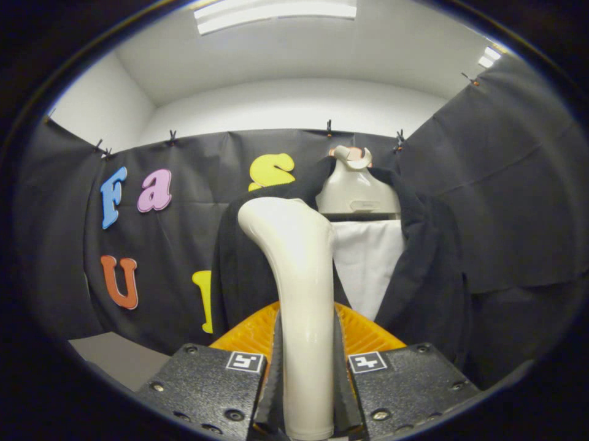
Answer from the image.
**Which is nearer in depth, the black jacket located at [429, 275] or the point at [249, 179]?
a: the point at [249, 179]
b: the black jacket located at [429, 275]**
b

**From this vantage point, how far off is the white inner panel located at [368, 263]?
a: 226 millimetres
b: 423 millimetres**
a

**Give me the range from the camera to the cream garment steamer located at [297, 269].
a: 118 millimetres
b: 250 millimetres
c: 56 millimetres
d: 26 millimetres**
a

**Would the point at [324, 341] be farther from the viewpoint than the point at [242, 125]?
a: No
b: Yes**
a

